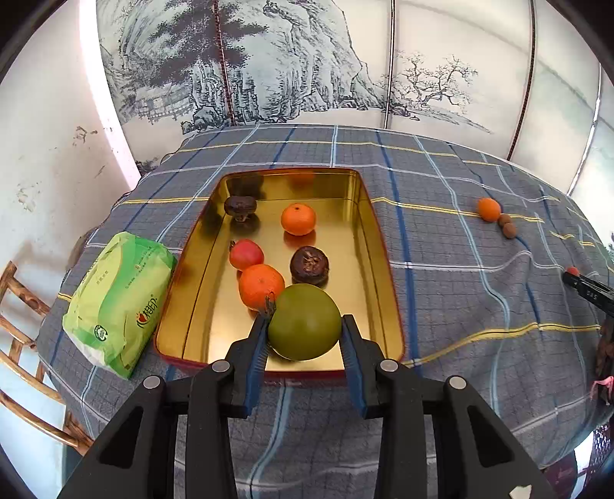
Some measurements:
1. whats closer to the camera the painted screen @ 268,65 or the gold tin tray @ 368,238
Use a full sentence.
Of the painted screen @ 268,65 and the gold tin tray @ 368,238, the lower depth value goes to the gold tin tray.
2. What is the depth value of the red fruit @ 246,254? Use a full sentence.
Measured from the camera, the red fruit @ 246,254 is 0.220 m away.
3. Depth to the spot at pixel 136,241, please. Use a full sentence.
The spot at pixel 136,241 is at a depth of 0.195 m.
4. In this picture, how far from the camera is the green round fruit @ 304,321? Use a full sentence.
The z-distance from the camera to the green round fruit @ 304,321 is 0.097 m.
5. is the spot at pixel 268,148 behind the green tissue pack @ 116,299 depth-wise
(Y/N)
Y
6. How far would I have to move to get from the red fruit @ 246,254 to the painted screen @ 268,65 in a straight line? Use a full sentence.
The straight-line distance between the red fruit @ 246,254 and the painted screen @ 268,65 is 0.635 m.
